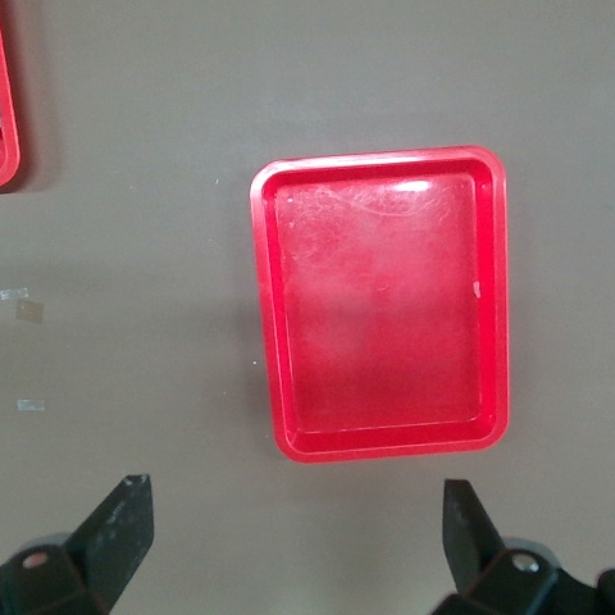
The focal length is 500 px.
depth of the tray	55.9 cm.
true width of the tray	26.6 cm.
